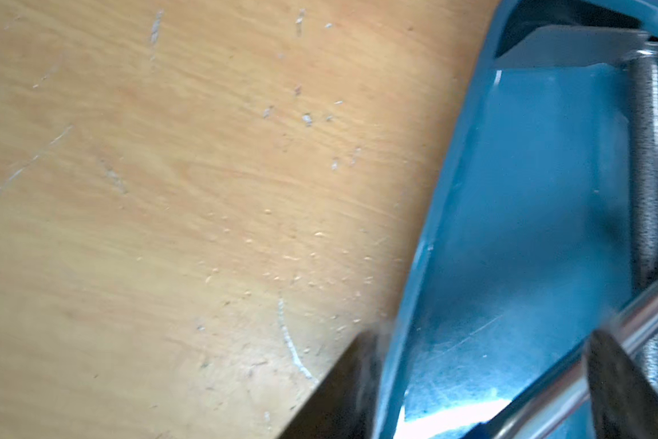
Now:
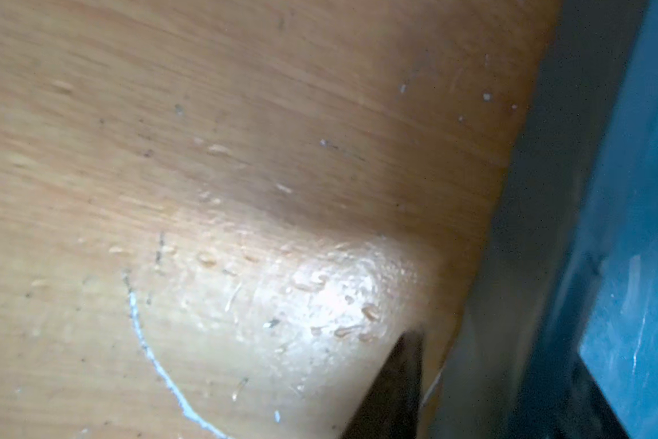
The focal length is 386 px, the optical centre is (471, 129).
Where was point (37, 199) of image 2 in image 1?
[245, 251]
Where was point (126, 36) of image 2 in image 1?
[283, 186]
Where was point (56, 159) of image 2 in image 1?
[254, 235]
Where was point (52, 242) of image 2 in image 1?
[248, 269]
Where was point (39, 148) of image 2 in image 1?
[249, 230]
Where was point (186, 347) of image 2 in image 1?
[292, 319]
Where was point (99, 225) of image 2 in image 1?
[265, 262]
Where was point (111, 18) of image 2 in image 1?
[278, 180]
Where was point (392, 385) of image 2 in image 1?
on the gripper
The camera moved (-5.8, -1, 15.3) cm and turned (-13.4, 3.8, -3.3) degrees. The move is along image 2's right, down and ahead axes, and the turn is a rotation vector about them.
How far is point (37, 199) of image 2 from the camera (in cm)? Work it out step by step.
In image 1: (245, 251)
Lens distortion: small, but non-square pixels can throw off triangulation
Estimated depth ≈ 9.5 cm
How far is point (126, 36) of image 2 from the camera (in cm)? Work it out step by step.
In image 1: (283, 186)
Lens distortion: small
Corrected for the turn = (283, 186) rotated by (13.4, -3.8, 3.3) degrees = (251, 84)
Parallax in x = 251 − 126 = 125 px
Pixels from centre = 251 − 471 = -220 px
Depth = (focal length × move right − pixels from centre × move ahead) ÷ parallax = (386 × (-5.8) − (-220) × 15.3) ÷ 125 = (-2238.8 − (-3366)) ÷ 125 = 1127.2 ÷ 125 = 9.0 cm
